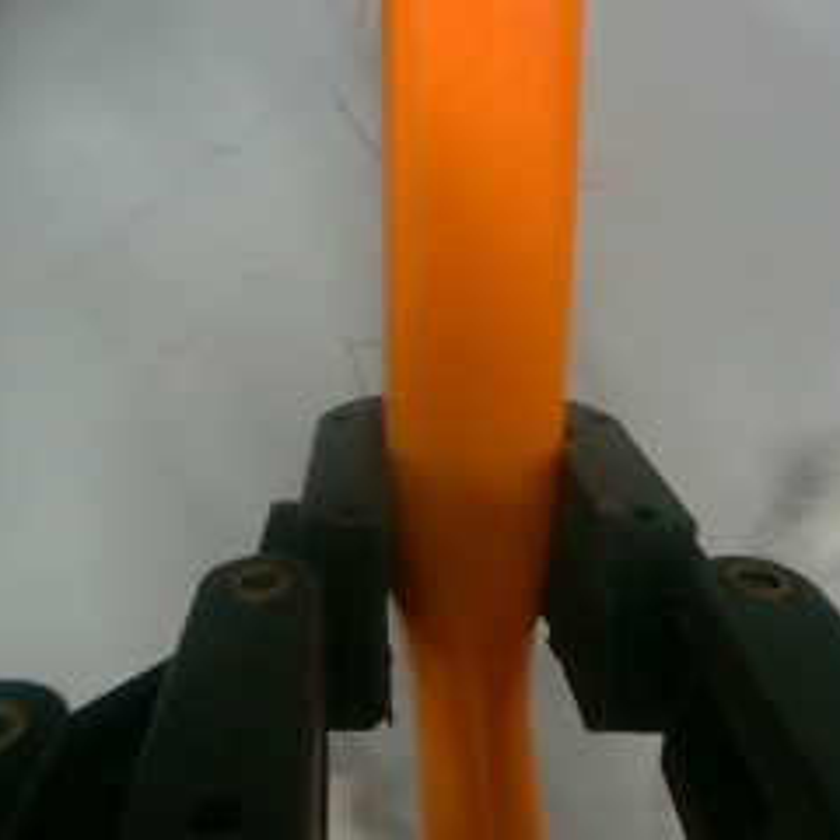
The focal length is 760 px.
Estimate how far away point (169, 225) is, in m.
0.194
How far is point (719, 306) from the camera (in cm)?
15.5
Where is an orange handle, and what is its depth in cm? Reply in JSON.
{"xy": [481, 54], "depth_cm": 7.8}
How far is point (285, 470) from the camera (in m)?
0.173
